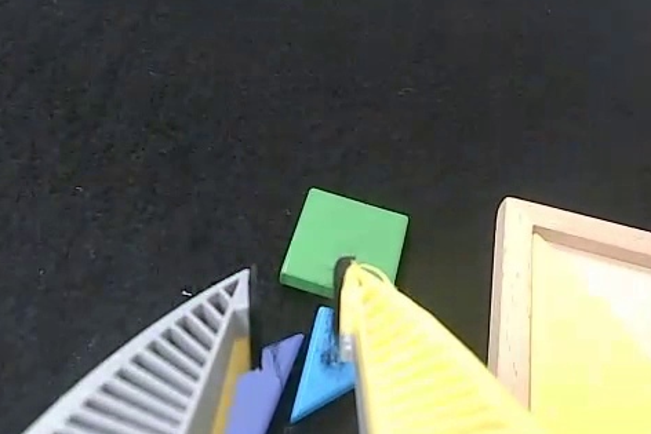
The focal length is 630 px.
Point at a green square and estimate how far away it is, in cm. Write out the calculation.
Pixel: (337, 226)
Opposite edges: (294, 235), (397, 266)
Span in the image = sqrt((397 - 294)**2 + (266 - 235)**2) = 108 px
Actual span ~ 3.4 cm
Distance = focal length * actual span / span in the image = 630 * 3.4 / 108 = 19.8 cm
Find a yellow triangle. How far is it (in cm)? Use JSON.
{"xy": [603, 400], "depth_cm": 18.4}
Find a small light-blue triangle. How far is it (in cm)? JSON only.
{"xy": [327, 378], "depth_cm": 17.5}
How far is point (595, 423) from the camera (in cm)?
18.0
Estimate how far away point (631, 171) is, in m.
0.24
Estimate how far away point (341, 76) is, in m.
0.25
